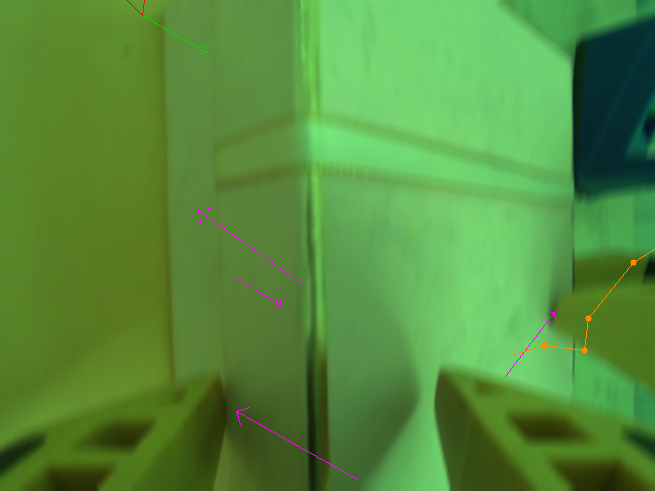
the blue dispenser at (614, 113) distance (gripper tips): 396 mm
